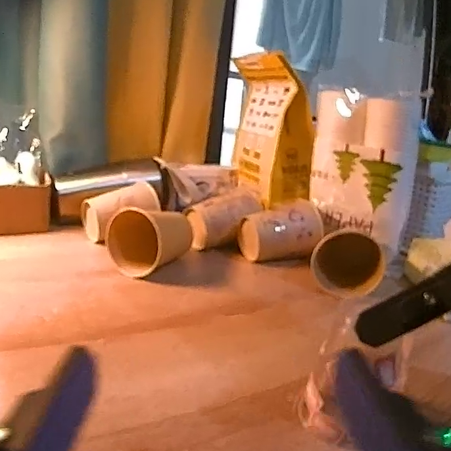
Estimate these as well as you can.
How wide do my fingers need to spread to hold the cup at (285, 232)? (Unit: millimetres) Leave out the unit.
61
How far is the cup at (285, 232) from me, looking through this camera? (Unit: millimetres) Leave out the unit.
460
Please, the length of the cup at (285, 232)? (Unit: millimetres) Leave out the unit.
101
